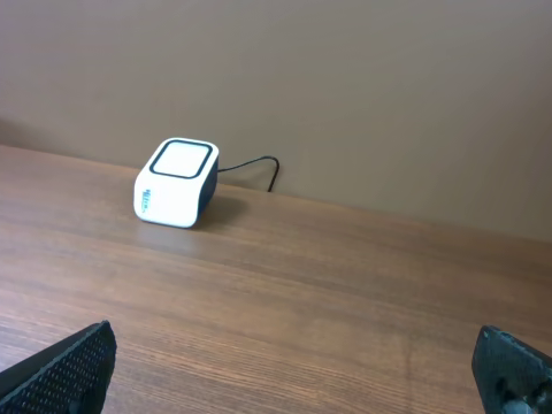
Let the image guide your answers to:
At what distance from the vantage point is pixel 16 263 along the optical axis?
407mm

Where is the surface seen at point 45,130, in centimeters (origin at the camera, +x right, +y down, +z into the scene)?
(-42.3, -14.1, 70.2)

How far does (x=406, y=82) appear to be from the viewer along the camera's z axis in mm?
530

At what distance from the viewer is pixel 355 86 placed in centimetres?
54.8

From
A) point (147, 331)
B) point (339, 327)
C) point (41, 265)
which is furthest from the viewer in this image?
point (41, 265)

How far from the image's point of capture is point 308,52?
544 mm

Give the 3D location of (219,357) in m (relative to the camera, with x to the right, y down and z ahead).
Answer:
(-0.048, 0.128, 0.320)

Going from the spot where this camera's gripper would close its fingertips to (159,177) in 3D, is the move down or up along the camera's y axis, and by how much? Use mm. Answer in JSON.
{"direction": "up", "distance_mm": 73}

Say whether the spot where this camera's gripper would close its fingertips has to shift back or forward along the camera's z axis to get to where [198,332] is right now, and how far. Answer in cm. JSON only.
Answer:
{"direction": "forward", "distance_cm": 24.8}

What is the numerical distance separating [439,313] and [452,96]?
31.3 cm

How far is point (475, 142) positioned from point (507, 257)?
0.575 ft

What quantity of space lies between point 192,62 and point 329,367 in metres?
0.487

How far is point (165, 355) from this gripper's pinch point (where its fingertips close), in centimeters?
25.7

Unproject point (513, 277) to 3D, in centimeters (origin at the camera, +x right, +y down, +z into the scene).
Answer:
(31.4, 9.3, 47.4)

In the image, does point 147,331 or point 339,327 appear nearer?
point 147,331

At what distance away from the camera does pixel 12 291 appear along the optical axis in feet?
1.216

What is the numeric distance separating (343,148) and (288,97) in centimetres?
11.9

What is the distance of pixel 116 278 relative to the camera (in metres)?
0.400

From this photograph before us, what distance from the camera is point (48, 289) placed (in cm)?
37.7

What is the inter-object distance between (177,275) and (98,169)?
0.346 m

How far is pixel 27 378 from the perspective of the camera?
0.067m

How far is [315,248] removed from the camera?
1.616 ft

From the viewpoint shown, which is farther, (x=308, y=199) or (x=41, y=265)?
(x=308, y=199)

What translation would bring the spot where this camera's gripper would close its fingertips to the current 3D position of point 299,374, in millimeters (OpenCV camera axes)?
(15, 105, 216)

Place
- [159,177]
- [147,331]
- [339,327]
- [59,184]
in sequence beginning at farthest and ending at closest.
[59,184], [159,177], [339,327], [147,331]

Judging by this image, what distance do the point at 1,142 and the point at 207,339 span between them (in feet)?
2.153

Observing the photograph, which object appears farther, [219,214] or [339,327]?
[219,214]
